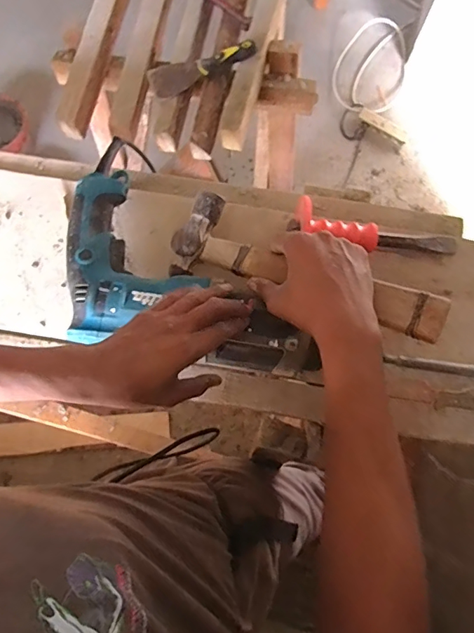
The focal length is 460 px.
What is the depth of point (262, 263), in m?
0.44
